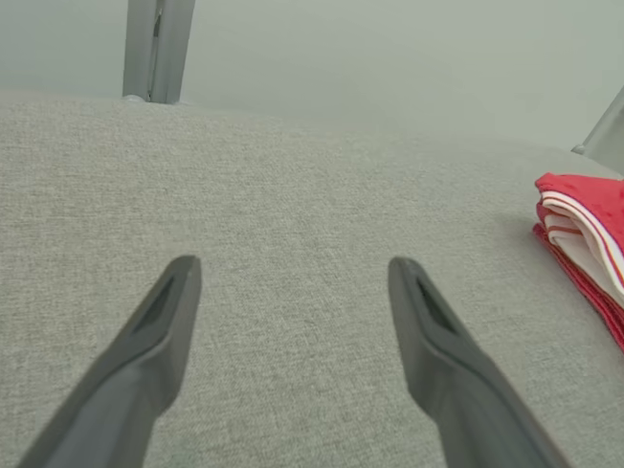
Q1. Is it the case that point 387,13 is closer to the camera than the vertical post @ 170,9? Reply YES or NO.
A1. NO

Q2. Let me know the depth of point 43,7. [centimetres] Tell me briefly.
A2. Point 43,7 has a depth from the camera of 50.0cm.

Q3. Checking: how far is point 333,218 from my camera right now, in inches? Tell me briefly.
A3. The depth of point 333,218 is 10.3in.

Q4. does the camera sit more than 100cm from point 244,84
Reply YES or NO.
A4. NO

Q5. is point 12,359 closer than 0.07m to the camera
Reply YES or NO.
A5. NO

